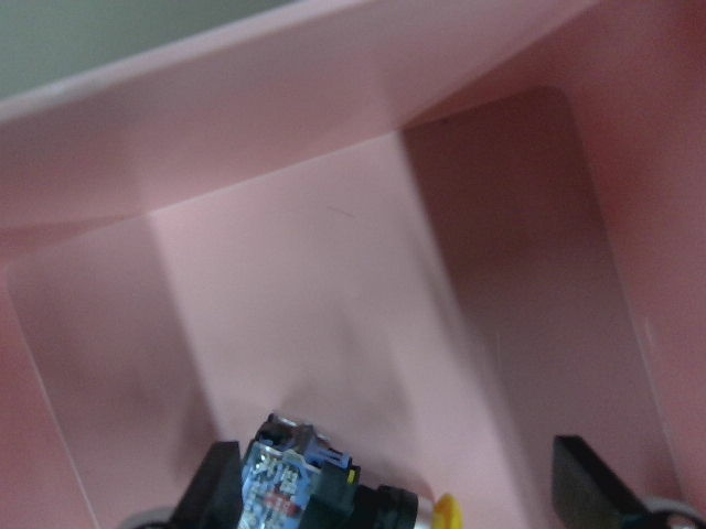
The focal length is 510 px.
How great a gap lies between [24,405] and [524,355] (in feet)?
0.603

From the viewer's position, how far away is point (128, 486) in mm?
195

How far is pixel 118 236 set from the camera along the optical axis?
18.9cm

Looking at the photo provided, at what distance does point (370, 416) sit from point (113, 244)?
0.115m

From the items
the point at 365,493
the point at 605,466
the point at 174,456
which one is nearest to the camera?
the point at 605,466

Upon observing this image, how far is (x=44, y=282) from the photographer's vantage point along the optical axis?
191 millimetres

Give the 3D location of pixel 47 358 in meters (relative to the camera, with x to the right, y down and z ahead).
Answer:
(-0.115, 0.035, 0.192)

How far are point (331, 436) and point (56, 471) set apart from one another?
0.337 feet

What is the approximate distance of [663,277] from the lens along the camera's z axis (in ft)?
0.541

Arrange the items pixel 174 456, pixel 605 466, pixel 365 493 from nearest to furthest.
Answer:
pixel 605 466, pixel 365 493, pixel 174 456

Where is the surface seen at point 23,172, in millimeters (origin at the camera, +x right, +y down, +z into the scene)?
(-77, -22, 119)

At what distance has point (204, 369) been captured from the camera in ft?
0.630

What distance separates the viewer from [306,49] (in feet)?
0.341

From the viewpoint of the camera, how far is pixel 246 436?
193 millimetres

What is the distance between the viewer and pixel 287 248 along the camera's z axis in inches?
7.43

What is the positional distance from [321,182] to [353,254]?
29 millimetres

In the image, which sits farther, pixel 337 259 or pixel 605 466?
pixel 337 259

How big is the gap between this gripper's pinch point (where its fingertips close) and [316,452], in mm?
30

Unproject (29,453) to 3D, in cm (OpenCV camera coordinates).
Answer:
(-11.5, 6.6, 18.0)

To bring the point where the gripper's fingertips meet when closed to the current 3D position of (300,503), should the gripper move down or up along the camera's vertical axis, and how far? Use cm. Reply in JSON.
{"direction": "down", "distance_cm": 1.9}

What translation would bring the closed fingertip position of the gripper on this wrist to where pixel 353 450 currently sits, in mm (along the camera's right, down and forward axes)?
(-12, 12, 33)

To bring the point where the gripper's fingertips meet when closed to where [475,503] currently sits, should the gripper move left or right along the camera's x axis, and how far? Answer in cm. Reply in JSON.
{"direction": "right", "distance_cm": 3.4}

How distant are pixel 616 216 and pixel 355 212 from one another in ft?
0.301

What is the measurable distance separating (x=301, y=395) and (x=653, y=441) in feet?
0.436

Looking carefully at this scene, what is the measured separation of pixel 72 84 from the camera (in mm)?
93

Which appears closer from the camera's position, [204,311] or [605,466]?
[605,466]

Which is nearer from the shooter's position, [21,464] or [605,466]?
[605,466]
